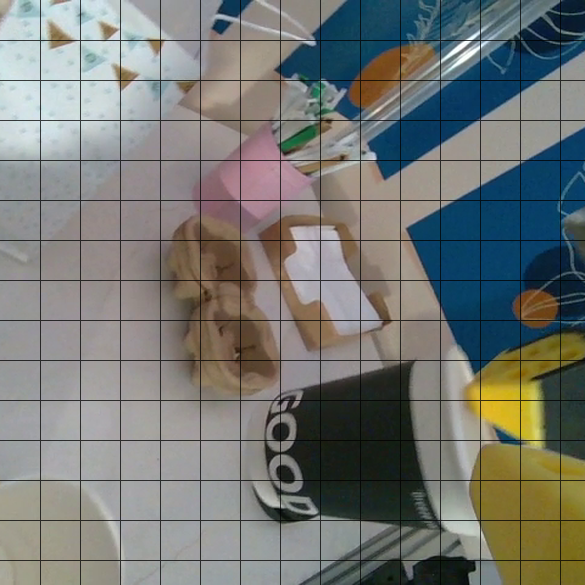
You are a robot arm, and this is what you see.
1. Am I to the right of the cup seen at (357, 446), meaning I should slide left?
No.
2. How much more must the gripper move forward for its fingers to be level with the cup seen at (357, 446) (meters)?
0.09
